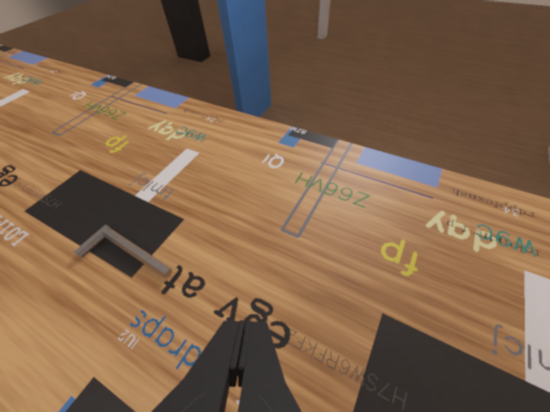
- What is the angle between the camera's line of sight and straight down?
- 39 degrees.
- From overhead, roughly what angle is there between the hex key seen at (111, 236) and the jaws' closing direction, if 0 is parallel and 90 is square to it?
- 30 degrees.
